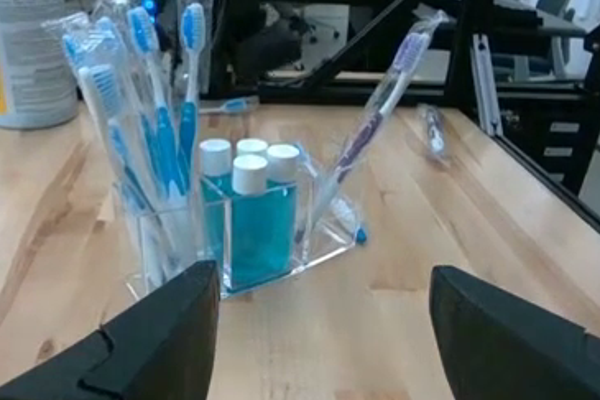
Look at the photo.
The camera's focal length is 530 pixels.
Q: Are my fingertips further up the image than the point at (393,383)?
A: yes
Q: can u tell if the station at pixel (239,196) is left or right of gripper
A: left
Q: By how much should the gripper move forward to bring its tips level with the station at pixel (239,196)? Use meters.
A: 0.240
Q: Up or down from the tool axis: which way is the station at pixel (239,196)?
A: down
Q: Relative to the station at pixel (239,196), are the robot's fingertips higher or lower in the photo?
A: lower
